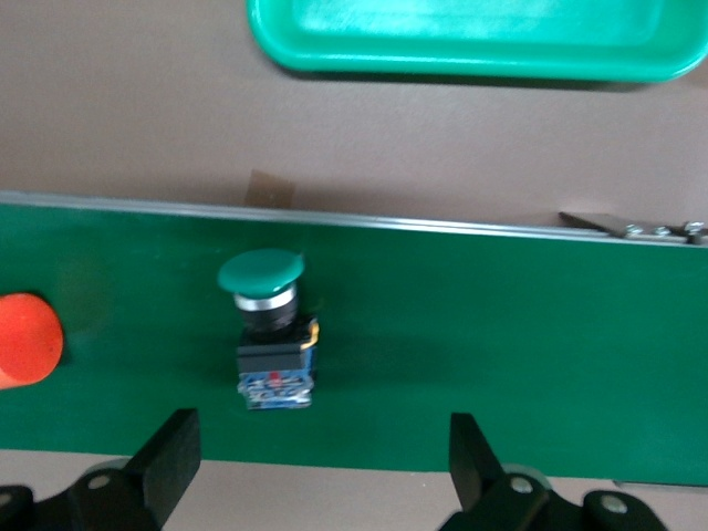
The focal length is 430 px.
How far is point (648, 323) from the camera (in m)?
0.23
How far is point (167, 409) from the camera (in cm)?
24.1
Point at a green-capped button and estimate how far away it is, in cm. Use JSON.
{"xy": [259, 273], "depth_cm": 20.0}
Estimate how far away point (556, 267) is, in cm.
21.8
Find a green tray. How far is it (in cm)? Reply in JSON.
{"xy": [566, 39], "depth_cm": 24.7}
